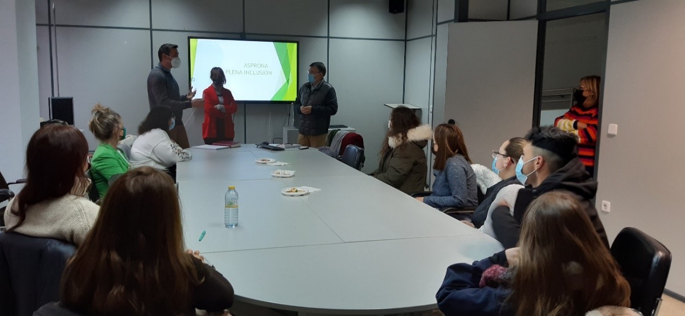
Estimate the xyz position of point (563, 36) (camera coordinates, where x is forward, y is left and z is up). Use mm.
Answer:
(7441, -3059, 1690)

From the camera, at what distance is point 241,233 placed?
2500 mm

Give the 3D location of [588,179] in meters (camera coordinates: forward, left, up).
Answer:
(2.15, -0.99, -0.09)

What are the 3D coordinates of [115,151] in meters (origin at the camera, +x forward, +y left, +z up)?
(3.49, 1.48, 0.04)

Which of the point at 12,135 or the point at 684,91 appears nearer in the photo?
the point at 684,91

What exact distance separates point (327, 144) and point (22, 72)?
3489mm

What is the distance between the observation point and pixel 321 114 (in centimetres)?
671

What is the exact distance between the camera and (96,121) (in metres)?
3.45

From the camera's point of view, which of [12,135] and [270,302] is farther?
[12,135]

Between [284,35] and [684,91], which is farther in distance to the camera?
[284,35]

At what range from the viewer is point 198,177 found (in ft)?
13.2

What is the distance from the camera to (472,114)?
578 cm

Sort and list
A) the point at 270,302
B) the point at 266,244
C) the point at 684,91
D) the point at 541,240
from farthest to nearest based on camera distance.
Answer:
1. the point at 684,91
2. the point at 266,244
3. the point at 270,302
4. the point at 541,240

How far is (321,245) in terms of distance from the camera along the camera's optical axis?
2.33m

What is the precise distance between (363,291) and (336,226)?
85cm

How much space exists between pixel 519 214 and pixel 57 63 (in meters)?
6.36

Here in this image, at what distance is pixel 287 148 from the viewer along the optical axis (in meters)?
6.04

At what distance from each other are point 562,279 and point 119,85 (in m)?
6.74

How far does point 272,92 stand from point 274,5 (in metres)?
1.21

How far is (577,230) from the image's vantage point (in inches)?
55.0

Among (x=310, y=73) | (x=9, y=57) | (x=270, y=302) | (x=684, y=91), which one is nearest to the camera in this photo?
(x=270, y=302)

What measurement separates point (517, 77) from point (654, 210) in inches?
84.0

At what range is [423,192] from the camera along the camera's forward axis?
13.6 ft
